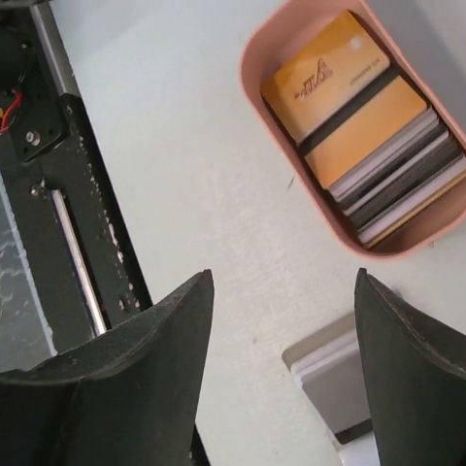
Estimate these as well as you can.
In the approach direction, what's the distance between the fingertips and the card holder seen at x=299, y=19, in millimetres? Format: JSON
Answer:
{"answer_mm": 229}
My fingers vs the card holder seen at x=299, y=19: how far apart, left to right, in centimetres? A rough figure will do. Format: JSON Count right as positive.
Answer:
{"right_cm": 1}
